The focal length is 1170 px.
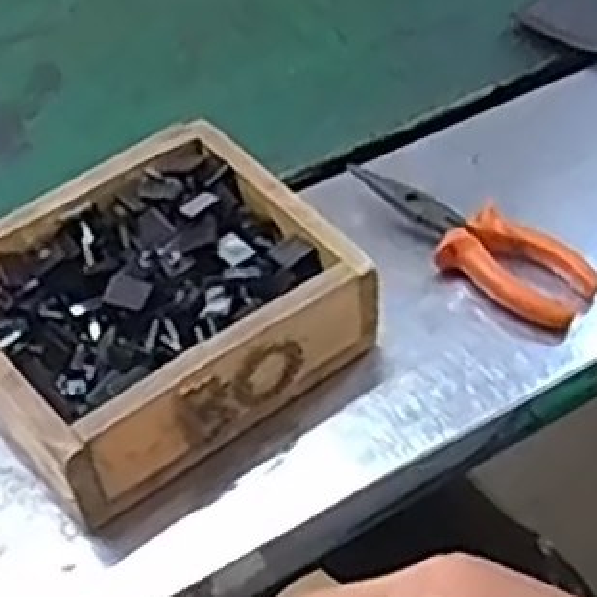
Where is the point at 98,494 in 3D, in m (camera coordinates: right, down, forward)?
(-0.089, 0.088, 0.528)

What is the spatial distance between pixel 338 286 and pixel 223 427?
0.286 feet

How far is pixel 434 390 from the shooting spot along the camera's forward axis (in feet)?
1.95

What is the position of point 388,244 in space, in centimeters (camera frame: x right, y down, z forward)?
(5.1, -3.0, 65.4)

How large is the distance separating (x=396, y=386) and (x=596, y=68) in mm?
289

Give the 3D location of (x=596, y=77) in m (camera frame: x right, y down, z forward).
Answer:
(0.194, -0.143, 0.756)

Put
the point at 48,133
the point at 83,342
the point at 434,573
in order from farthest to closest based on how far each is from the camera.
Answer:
1. the point at 48,133
2. the point at 83,342
3. the point at 434,573

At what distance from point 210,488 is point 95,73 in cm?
34.2

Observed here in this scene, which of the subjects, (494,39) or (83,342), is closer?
(83,342)

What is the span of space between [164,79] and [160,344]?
0.28m

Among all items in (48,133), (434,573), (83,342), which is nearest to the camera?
(434,573)

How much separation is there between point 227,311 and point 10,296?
0.11m

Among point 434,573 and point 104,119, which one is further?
point 104,119

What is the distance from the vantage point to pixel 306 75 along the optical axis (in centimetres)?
79.5

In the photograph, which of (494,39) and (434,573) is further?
(494,39)

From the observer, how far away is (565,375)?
0.61 m

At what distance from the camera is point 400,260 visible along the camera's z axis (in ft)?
2.13

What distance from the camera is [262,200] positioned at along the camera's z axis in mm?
611

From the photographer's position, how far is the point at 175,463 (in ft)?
1.82

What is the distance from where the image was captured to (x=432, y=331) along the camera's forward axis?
2.018ft

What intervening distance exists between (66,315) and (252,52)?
0.958 feet

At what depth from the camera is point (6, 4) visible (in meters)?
0.86

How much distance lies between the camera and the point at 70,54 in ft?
2.69
